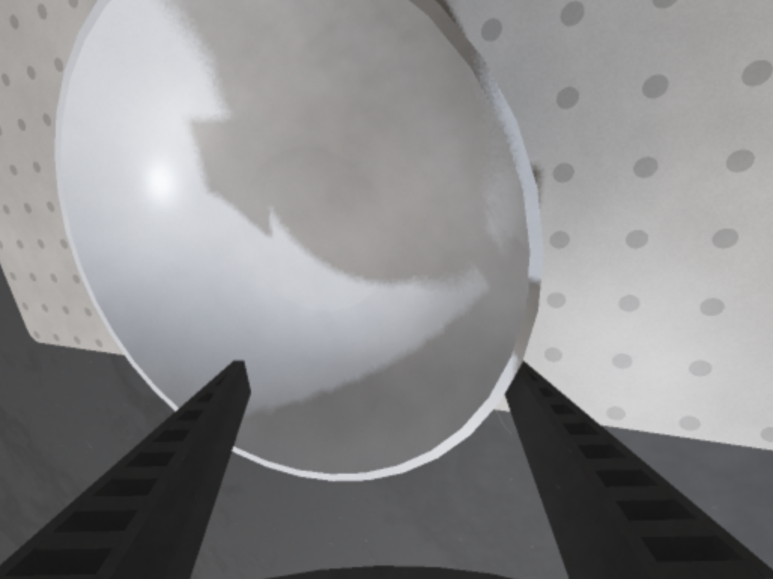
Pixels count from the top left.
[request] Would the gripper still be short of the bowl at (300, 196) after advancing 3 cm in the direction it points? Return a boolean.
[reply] True
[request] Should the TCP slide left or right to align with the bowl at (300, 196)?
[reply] Left, as far as I can tell.
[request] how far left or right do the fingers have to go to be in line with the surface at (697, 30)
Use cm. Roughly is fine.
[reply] About 9 cm to the right.
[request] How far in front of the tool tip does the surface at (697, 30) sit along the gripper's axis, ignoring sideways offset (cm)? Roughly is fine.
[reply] Estimated 3 cm.
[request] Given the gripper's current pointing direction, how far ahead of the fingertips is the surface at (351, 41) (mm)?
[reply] Approximately 43 mm.
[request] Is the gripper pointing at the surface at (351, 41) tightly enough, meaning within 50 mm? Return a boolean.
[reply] False
